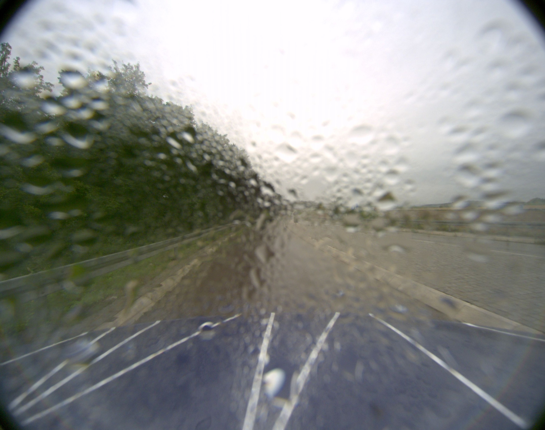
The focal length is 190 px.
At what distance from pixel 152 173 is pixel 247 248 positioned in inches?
279

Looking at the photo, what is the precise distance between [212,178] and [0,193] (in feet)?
48.0

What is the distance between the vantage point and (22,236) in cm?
600

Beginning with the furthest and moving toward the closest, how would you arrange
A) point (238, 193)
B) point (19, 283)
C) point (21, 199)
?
point (238, 193)
point (21, 199)
point (19, 283)

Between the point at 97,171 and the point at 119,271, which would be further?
the point at 97,171

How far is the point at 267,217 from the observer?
5015 cm

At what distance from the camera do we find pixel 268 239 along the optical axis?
1251 cm

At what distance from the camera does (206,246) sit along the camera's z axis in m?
9.54

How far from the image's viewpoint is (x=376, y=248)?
711 cm

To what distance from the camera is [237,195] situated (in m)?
31.1

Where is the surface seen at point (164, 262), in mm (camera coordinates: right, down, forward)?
(-3386, 1404, 5969)

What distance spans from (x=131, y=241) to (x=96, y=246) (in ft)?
7.30

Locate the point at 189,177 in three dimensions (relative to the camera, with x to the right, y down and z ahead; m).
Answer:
(-6.88, -3.24, 15.58)

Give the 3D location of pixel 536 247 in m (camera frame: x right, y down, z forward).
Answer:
(10.65, 1.24, 7.77)

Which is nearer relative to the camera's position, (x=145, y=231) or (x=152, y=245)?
(x=152, y=245)

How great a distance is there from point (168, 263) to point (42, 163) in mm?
7216

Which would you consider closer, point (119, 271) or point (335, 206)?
point (119, 271)

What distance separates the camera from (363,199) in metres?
24.0

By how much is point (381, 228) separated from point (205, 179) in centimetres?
1717

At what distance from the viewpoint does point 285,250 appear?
27.9ft

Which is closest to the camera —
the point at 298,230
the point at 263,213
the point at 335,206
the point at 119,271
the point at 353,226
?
the point at 119,271

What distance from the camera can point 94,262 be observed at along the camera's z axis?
7401 millimetres

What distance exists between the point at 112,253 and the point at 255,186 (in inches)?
1146
